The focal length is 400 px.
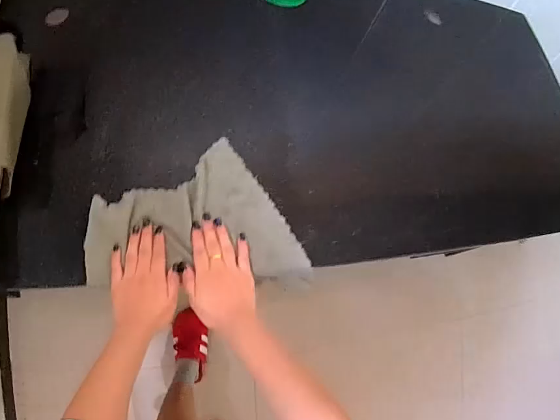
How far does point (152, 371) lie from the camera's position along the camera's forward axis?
2.017 meters

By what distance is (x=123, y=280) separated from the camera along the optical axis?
48.3cm

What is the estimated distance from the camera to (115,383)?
1.161 ft

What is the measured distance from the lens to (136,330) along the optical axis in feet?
1.406

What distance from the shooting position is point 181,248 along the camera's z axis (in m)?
0.525

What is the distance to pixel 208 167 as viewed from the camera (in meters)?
0.564

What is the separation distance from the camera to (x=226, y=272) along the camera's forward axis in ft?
1.702

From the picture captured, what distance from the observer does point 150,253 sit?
1.689ft

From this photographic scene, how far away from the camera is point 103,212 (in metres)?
0.515
